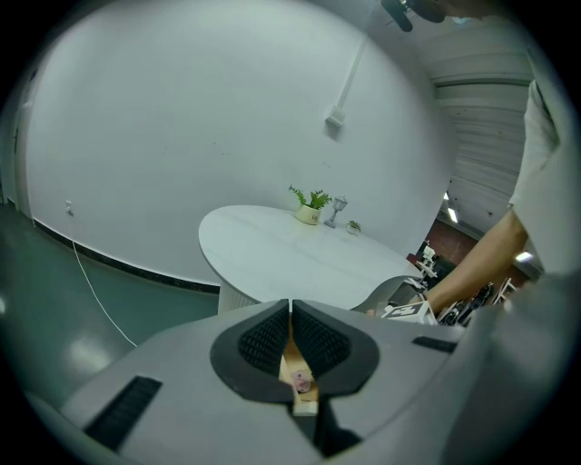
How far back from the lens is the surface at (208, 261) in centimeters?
20.5 cm

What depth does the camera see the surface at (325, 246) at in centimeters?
46.9 cm

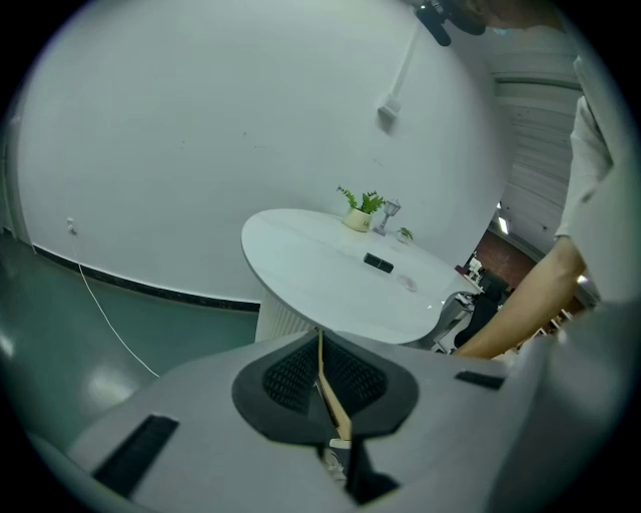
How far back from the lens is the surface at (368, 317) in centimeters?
19.6 cm

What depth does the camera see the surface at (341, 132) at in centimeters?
53.0 cm

